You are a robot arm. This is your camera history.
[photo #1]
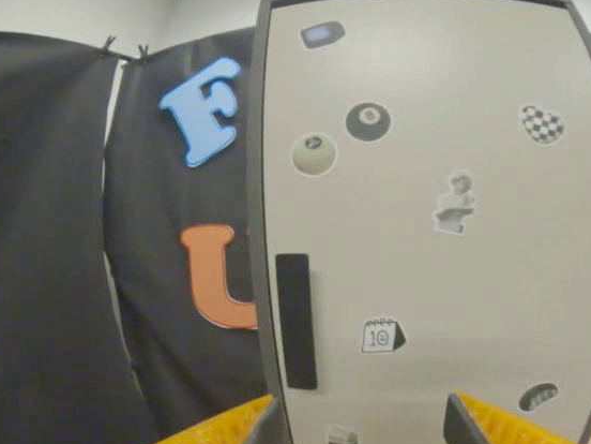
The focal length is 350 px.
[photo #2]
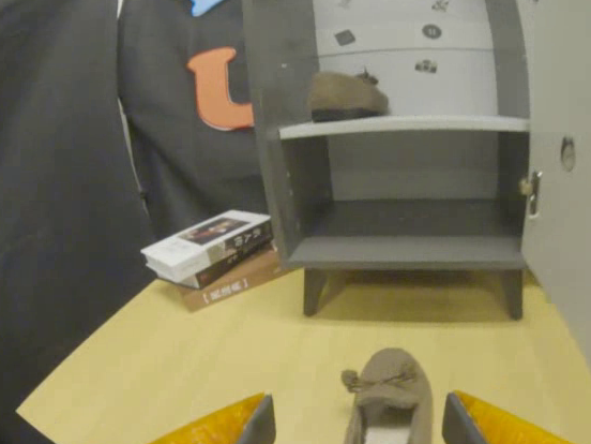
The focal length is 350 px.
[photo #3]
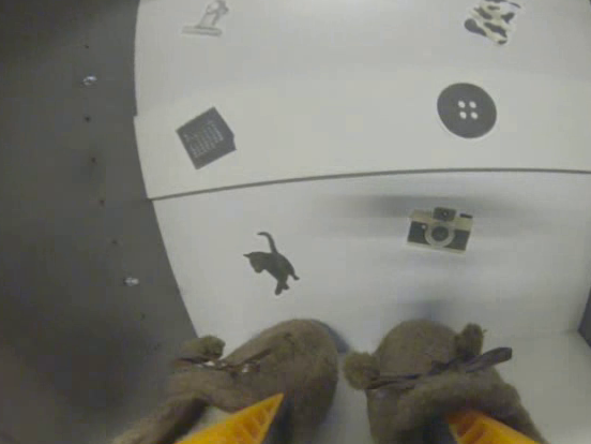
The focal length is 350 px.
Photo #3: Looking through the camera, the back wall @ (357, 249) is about 23.0 centimeters away.
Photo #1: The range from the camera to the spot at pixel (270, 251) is 33.0 centimeters.
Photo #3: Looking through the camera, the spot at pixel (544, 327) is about 21.9 centimeters away.
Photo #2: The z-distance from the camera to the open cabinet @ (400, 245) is 50.9 centimeters.
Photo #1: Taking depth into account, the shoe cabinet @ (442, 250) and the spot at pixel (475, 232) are 3.6 centimeters apart.
